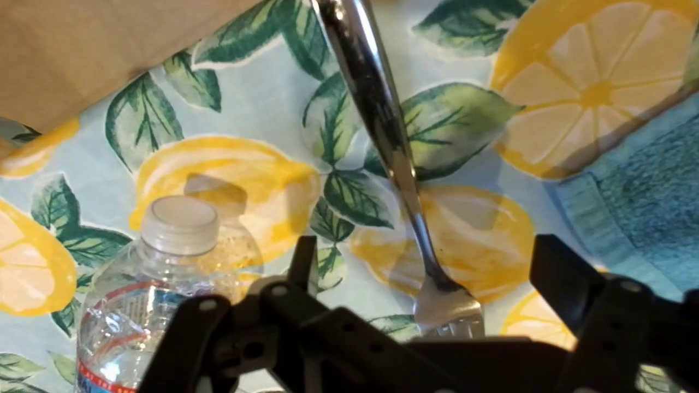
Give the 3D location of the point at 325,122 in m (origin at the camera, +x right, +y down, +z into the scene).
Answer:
(-0.011, -0.031, 0.159)

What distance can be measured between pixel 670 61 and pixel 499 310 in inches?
4.97

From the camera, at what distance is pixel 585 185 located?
0.161m

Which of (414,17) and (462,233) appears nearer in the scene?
(414,17)

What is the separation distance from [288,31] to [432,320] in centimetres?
13.5

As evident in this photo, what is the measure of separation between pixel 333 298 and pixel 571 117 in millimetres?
134

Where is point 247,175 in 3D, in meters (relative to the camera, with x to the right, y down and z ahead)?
(-0.045, -0.010, 0.172)

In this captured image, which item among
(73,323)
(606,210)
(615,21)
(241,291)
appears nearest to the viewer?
(615,21)

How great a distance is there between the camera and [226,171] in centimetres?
17.2

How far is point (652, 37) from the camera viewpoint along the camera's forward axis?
14.0 cm

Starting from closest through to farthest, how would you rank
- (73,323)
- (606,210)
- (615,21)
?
(615,21) < (606,210) < (73,323)

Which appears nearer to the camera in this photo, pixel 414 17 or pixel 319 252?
pixel 414 17

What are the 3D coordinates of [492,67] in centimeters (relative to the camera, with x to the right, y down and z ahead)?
(5.2, -4.9, 14.9)

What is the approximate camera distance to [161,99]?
160 millimetres

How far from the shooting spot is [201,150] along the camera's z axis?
168 millimetres

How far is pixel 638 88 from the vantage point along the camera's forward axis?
0.148 m

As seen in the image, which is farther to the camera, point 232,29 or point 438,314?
point 438,314

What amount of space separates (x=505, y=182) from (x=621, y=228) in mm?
55

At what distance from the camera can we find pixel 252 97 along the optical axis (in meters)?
0.156

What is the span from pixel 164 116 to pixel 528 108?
0.145 metres

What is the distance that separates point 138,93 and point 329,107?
0.077 meters

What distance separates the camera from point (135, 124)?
0.166 meters

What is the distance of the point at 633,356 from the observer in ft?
0.268
